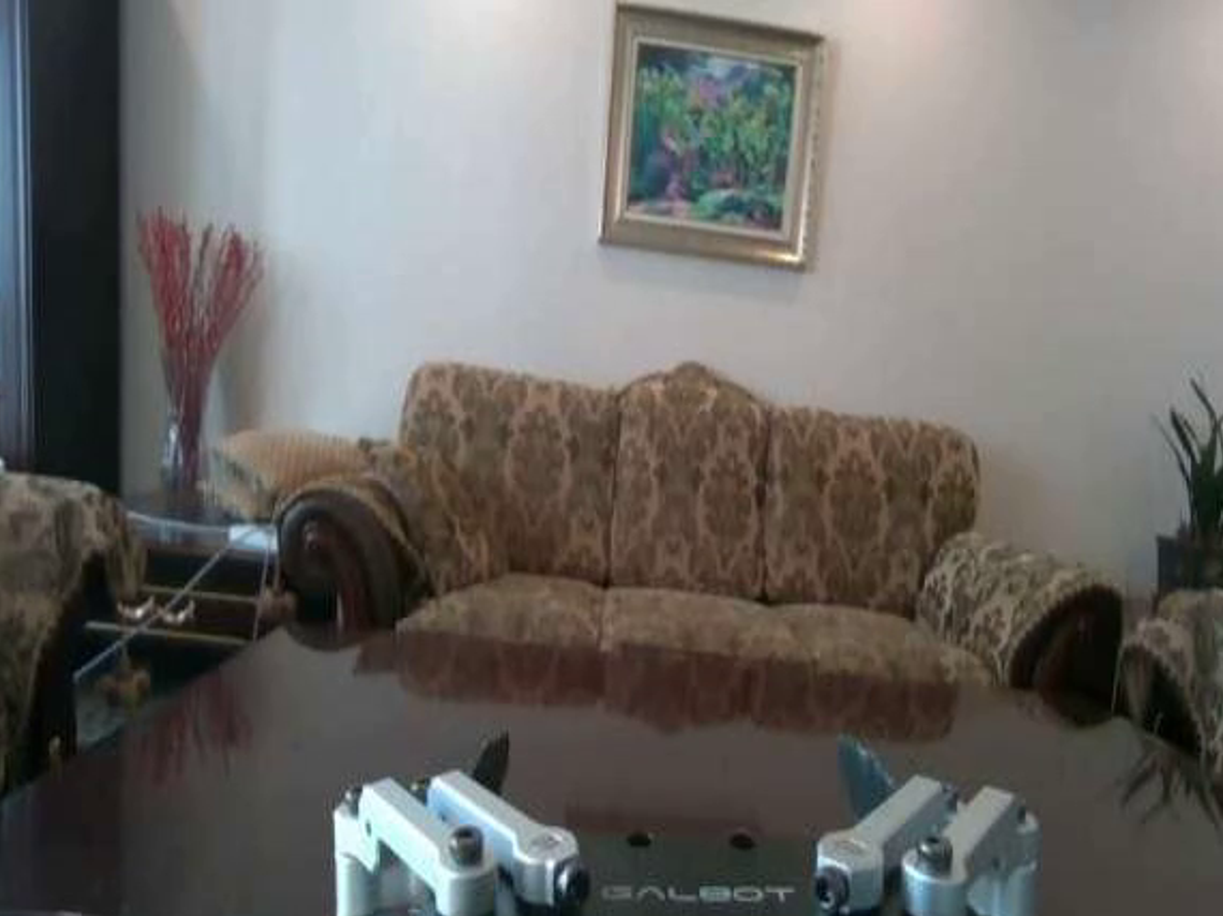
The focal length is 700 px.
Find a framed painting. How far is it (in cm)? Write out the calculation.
Location: (713, 127)
Opposite edges: (610, 129), (816, 144)
Span in the image = √((816 - 610)² + (144 - 129)²) = 207 px
Actual span ≈ 78.9 cm
Distance from the camera = focal length × actual span / span in the image = 700 × 78.9 / 207 = 266.8 cm
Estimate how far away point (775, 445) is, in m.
2.502
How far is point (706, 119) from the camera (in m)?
2.673
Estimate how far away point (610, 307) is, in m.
2.740
